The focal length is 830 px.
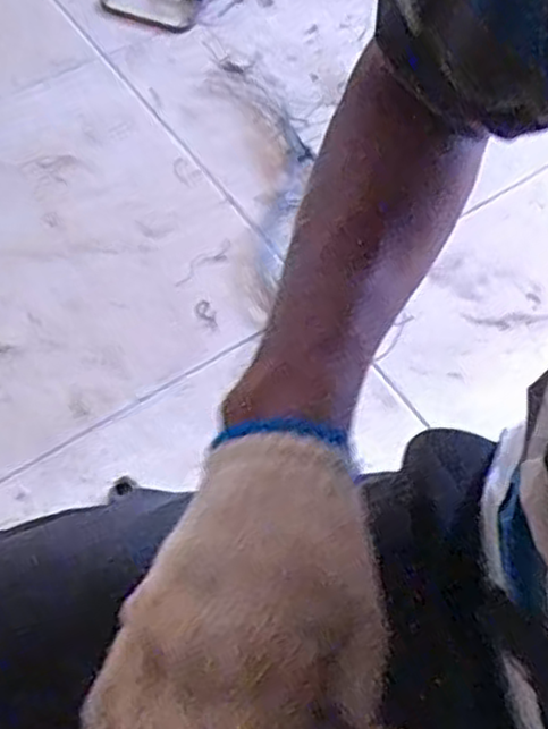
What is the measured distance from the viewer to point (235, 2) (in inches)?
47.37

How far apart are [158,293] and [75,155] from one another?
230 mm

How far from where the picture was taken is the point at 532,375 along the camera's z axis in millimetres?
877

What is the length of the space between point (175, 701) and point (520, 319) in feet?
2.376

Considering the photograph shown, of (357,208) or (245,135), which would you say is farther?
(245,135)

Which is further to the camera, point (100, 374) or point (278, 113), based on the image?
point (278, 113)

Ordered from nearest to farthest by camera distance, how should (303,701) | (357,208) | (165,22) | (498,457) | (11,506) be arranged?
1. (303,701)
2. (357,208)
3. (498,457)
4. (11,506)
5. (165,22)

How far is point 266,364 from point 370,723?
0.158 meters

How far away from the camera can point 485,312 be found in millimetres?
937

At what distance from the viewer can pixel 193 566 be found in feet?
1.054

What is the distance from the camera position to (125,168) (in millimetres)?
1058

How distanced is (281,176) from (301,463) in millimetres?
748

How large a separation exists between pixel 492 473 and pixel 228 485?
0.712 ft

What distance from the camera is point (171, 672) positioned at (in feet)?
0.975

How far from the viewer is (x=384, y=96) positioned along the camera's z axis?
40.1 cm

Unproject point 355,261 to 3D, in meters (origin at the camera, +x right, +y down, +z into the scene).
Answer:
(0.041, -0.051, 0.408)

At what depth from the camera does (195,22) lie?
1.190 meters

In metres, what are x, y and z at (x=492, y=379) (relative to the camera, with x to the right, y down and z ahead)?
(0.236, 0.016, 0.880)

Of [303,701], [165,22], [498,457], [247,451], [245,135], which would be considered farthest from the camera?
[165,22]

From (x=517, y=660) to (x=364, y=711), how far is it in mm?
149

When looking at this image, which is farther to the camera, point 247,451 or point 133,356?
point 133,356

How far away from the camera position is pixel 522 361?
0.883 meters

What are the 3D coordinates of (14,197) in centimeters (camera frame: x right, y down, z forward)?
(-30.2, -19.6, 102.6)
